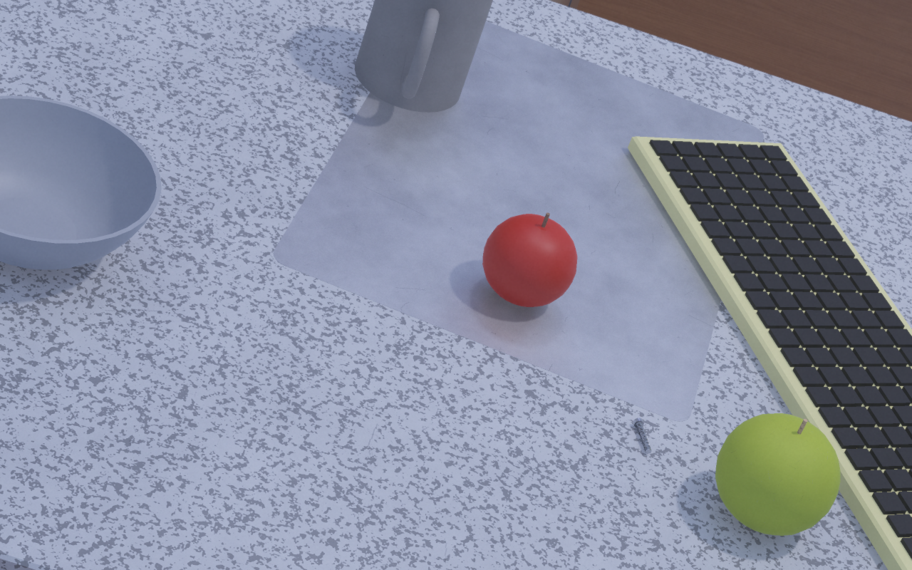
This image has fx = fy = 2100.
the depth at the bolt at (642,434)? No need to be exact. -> Approx. 129 cm
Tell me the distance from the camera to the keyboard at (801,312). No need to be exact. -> Approx. 142 cm
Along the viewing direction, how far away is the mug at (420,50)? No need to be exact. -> Approx. 144 cm
